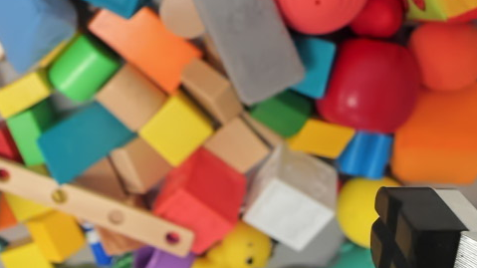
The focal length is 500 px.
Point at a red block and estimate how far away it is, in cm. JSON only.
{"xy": [201, 196], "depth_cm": 40.6}
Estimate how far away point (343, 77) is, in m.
0.385
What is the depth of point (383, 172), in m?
0.443
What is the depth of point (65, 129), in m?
0.417
